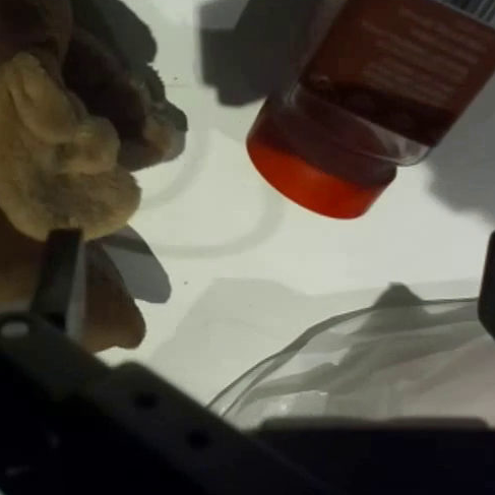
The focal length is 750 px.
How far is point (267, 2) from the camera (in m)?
0.23
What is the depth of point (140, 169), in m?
0.25
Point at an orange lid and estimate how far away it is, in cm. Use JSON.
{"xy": [339, 199], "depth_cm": 21.1}
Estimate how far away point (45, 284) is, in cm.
13.0
